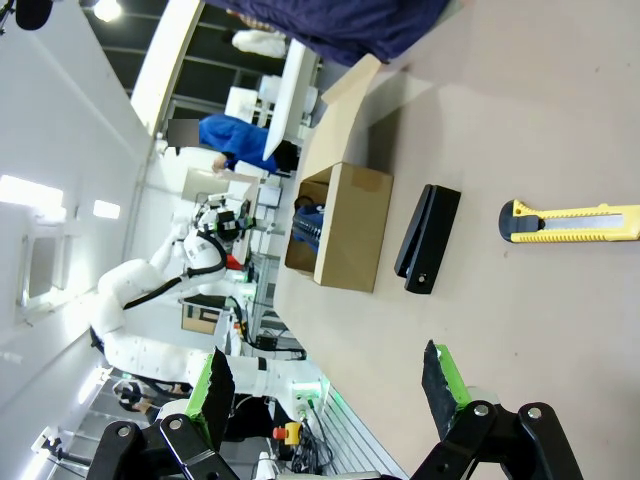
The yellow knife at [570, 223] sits 22.9 cm from the camera.
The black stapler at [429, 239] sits 38.8 cm from the camera.
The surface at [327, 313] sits 71.3 cm from the camera.
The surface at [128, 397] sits 218.5 cm from the camera.
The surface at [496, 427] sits 10.0 cm from the camera.
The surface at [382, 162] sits 58.9 cm from the camera.
